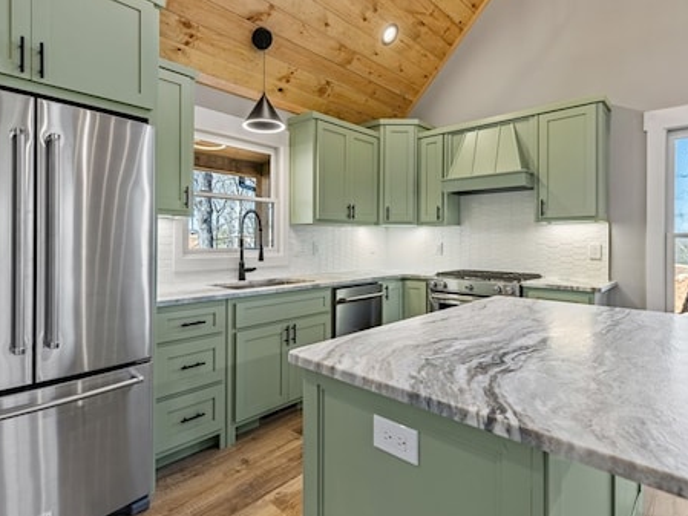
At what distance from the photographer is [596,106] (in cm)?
329

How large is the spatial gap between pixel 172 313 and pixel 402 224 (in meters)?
2.59

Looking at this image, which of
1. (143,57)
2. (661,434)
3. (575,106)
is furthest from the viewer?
(575,106)

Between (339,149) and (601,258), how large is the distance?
2394 mm

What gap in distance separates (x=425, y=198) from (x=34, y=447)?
3.57 meters

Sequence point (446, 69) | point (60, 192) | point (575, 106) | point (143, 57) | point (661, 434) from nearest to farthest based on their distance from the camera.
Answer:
point (661, 434)
point (60, 192)
point (143, 57)
point (575, 106)
point (446, 69)

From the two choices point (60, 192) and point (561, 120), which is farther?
point (561, 120)

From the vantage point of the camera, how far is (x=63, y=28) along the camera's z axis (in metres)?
1.68

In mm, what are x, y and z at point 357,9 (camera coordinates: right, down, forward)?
(103, -1987, 3320)

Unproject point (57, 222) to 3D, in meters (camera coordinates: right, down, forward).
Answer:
(-1.16, -0.14, 1.66)

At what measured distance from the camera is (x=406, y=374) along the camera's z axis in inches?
42.0

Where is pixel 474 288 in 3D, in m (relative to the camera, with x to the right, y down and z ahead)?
(1.06, 0.24, 3.56)

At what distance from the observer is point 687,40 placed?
3209mm

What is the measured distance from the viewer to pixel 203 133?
321 centimetres

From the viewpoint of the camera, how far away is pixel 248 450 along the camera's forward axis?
267 cm

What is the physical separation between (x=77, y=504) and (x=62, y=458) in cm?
22

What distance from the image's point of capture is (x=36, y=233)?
1.60m

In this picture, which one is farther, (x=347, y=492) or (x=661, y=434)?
(x=347, y=492)

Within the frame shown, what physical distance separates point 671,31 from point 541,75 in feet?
2.99

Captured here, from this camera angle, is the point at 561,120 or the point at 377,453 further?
the point at 561,120

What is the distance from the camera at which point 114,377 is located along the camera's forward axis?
188cm

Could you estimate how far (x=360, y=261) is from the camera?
476 cm

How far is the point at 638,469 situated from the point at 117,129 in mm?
2063
